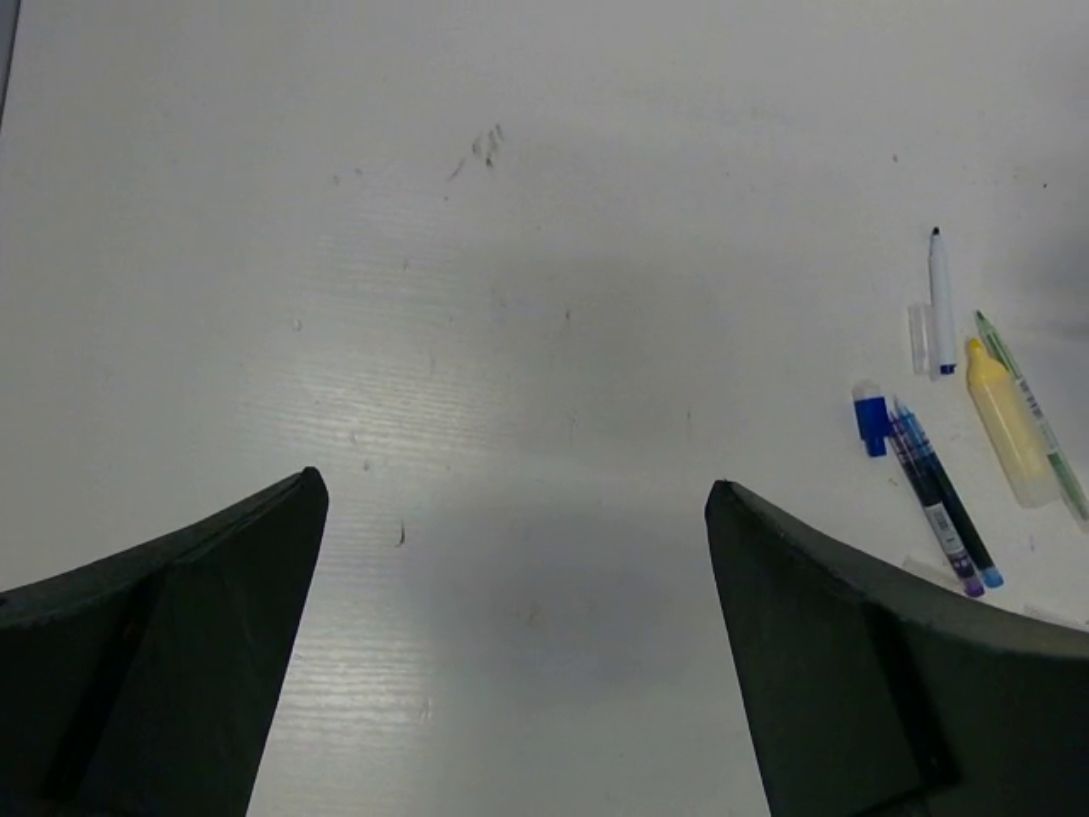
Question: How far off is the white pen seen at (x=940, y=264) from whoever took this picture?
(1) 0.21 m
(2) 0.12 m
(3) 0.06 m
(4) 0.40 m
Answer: 4

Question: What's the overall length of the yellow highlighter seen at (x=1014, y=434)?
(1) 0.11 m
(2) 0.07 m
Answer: 1

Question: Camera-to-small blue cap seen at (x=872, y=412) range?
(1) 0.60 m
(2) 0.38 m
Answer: 2

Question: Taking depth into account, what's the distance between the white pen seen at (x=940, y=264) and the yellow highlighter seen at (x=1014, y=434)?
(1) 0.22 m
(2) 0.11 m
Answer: 2

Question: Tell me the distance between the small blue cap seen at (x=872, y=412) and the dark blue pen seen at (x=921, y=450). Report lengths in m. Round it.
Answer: 0.04 m

